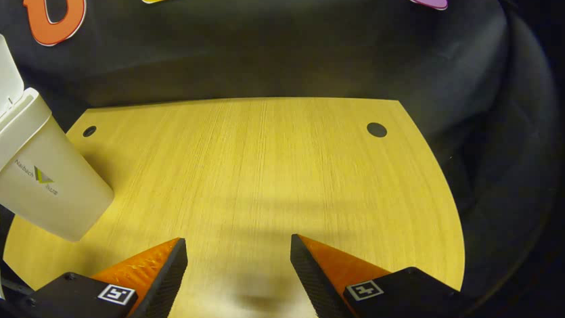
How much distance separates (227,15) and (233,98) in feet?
0.86

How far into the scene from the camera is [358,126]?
1.657ft

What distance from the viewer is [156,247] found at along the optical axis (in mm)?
118

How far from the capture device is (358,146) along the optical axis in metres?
0.47

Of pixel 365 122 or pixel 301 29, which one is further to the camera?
pixel 365 122

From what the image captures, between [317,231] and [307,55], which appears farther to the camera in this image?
[307,55]

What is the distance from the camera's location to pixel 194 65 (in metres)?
0.43

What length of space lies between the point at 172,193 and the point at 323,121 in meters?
0.39

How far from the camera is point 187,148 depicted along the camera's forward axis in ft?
1.46

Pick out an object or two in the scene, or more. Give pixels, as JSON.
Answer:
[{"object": "garbage bin", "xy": [34, 165]}]

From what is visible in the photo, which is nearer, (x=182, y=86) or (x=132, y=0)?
(x=132, y=0)

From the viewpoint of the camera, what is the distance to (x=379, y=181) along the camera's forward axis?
0.41m

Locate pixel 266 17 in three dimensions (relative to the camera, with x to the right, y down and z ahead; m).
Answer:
(-0.016, -0.315, 0.338)

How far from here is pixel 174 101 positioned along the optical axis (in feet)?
1.76

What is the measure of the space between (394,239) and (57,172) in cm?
60.2

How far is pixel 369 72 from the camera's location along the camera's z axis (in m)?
0.48

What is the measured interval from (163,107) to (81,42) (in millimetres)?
336

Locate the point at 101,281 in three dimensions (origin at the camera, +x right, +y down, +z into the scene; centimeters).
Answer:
(-8.5, 7.6, 6.2)
